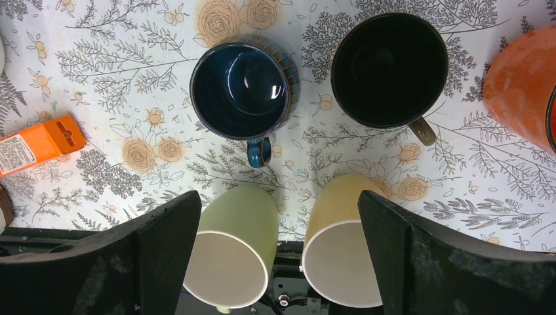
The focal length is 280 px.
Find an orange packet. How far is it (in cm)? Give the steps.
Pixel: (51, 139)
Edges: (32, 127), (44, 161)
Size in the image = √((44 − 32)² + (161 − 127)²) = 36 px
True size ≈ 3.9 cm
Depth = focal length × true size ÷ size in the image = 280 × 3.9 ÷ 36 = 30.3 cm
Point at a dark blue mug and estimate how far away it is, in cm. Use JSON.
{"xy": [244, 88], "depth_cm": 27.0}
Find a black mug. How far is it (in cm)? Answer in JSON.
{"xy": [389, 75], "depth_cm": 24.1}
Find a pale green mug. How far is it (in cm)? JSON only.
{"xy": [244, 275], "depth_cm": 26.0}
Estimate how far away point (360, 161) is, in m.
0.28
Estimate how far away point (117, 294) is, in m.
0.07
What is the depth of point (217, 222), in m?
0.23
